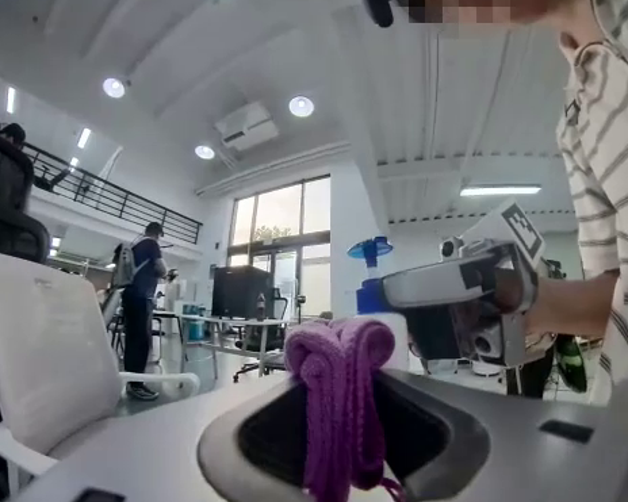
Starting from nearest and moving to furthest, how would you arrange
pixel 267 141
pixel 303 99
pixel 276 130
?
pixel 303 99, pixel 276 130, pixel 267 141

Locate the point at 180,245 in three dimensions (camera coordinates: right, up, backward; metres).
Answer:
(-3.821, 0.209, -5.417)

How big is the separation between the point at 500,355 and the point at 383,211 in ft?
10.571

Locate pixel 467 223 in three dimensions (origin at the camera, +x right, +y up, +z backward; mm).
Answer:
(2959, 586, -3360)

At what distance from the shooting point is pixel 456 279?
125 millimetres

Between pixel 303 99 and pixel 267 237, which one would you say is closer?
pixel 303 99

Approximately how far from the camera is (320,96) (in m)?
4.077

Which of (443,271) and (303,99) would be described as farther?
(303,99)

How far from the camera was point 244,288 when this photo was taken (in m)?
1.708

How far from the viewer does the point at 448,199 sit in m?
2.909

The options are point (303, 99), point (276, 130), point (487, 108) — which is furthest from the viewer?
point (276, 130)

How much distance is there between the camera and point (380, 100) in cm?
157.1

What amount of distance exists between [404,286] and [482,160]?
3.051 metres

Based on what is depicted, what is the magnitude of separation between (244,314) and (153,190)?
544.9 centimetres

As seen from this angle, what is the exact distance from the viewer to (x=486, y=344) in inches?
5.40

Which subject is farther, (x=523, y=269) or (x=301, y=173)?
(x=301, y=173)

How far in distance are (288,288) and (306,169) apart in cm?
316.3

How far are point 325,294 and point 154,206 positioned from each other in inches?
202.83

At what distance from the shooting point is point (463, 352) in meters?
0.157

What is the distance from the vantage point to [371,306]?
139 mm

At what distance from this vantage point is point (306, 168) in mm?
5353

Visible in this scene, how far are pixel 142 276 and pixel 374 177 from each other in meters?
2.593

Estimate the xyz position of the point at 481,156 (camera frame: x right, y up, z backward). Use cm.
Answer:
(204.6, 124.7, -199.0)
